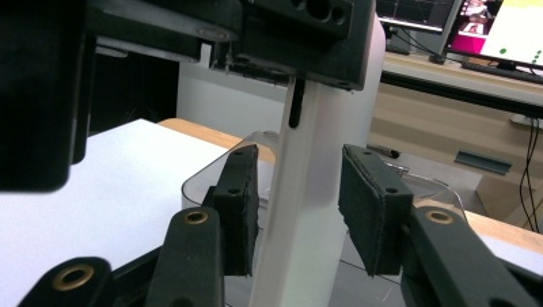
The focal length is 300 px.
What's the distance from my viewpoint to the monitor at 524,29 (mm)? The depth is 1309 millimeters.
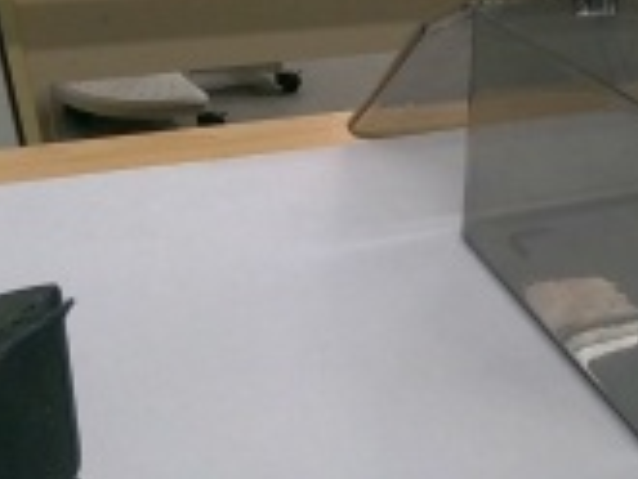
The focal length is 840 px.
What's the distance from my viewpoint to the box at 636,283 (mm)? The depth is 237 millimeters.
